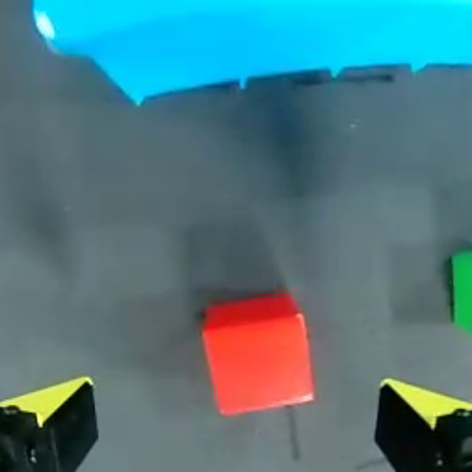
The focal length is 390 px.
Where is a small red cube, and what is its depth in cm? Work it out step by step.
Position in the image: (257, 337)
Edges: (208, 362), (307, 345)
Span in the image = √((307 − 208)² + (362 − 345)²) = 100 px
Real span ≈ 3.0 cm
Depth = focal length × real span ÷ span in the image = 390 × 3.0 ÷ 100 = 11.7 cm
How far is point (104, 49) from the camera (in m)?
0.080
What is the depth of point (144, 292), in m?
0.139
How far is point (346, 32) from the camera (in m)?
0.091
